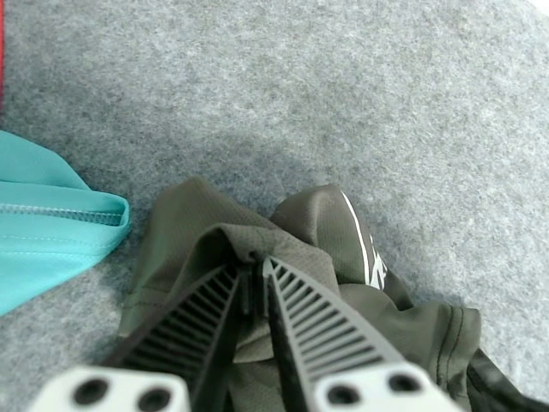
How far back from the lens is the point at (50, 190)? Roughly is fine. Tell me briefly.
0.17 metres.

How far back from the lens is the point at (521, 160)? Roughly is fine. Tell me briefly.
0.26 metres.

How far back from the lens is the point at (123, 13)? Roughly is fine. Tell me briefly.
0.20 metres.

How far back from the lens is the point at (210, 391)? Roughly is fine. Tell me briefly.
0.09 metres.

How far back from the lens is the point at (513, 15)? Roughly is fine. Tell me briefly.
0.27 metres.

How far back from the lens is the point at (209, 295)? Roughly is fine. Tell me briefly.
0.11 metres.

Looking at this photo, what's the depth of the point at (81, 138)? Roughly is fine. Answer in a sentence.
It's 0.19 metres away.

